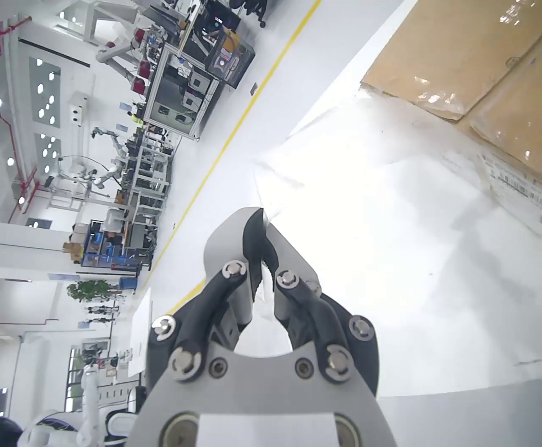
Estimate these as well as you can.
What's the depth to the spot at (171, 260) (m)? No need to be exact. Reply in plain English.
Close to 3.5 metres.
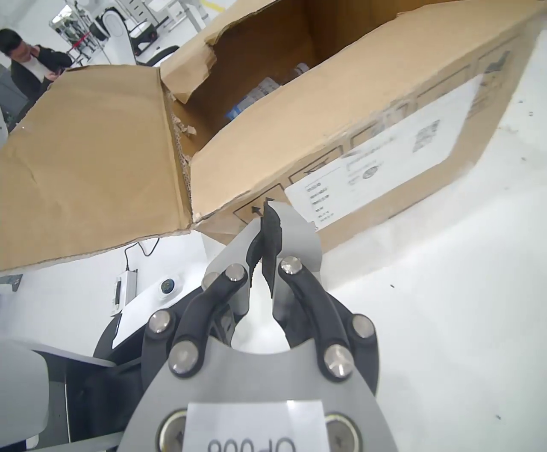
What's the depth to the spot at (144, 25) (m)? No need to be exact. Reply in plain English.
Close to 3.1 metres.
